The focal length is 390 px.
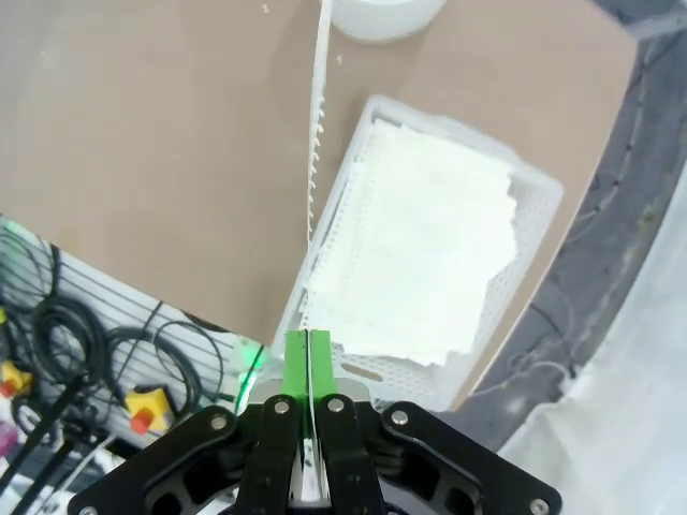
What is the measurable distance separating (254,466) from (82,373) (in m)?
0.73

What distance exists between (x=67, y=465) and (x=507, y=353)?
1544 millimetres

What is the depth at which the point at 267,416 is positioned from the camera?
0.10m

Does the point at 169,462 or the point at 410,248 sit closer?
the point at 169,462

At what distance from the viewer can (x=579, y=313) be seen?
140.9 centimetres

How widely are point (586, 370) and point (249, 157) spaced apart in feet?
5.23

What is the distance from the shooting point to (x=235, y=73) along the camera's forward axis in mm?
388

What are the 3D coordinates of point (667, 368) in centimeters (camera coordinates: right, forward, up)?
(114.2, 100.6, -35.8)

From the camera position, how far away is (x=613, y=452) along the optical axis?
1035 mm

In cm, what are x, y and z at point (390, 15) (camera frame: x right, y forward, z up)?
(4.0, 28.8, 21.8)

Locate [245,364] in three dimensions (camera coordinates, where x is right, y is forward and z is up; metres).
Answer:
(-0.174, 0.658, -0.170)

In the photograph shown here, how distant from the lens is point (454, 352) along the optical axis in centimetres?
44.1

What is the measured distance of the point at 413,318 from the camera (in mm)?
452

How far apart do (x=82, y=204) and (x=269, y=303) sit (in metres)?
0.29

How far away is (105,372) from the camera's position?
666mm

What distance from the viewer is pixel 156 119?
40.4cm

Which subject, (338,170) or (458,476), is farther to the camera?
(338,170)

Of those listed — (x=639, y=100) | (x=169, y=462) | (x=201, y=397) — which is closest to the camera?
(x=169, y=462)

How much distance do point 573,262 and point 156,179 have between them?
1.46m

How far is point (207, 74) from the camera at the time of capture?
388mm

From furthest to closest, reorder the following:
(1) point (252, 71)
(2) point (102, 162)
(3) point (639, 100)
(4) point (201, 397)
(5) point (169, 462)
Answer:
(3) point (639, 100)
(4) point (201, 397)
(2) point (102, 162)
(1) point (252, 71)
(5) point (169, 462)

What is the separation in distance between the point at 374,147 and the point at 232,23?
0.722 ft

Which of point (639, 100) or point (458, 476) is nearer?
point (458, 476)
